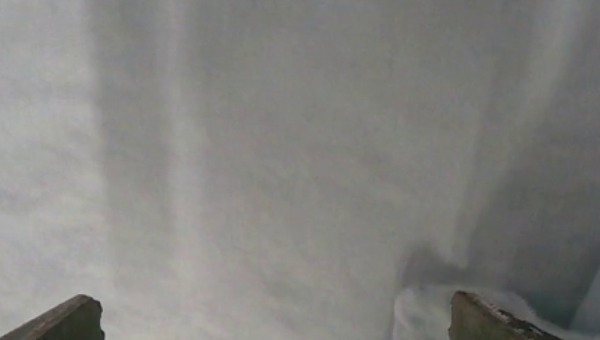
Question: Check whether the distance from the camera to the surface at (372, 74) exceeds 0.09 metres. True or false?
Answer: True.

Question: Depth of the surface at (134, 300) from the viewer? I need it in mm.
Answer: 202 millimetres.

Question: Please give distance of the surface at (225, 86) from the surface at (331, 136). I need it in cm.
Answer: 3.3 centimetres.

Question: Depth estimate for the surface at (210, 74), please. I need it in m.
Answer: 0.168 metres.

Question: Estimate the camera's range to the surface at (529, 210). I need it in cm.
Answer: 14.4 centimetres.

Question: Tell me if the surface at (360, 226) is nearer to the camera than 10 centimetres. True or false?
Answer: False.

